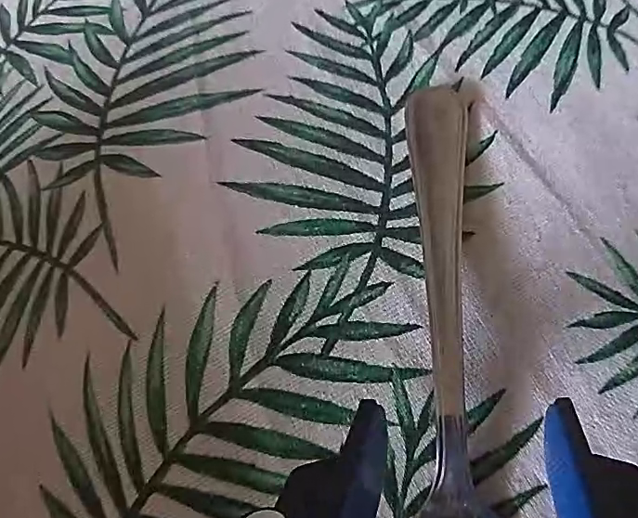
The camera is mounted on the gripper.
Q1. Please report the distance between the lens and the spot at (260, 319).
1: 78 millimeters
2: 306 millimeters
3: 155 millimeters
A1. 3: 155 millimeters

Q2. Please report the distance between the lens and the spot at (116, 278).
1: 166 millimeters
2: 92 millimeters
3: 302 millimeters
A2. 1: 166 millimeters

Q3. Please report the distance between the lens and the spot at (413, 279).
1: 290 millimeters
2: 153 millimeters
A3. 2: 153 millimeters

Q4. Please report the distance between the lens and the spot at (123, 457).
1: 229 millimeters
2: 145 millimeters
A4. 2: 145 millimeters

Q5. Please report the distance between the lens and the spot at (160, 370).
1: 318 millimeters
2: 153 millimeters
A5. 2: 153 millimeters

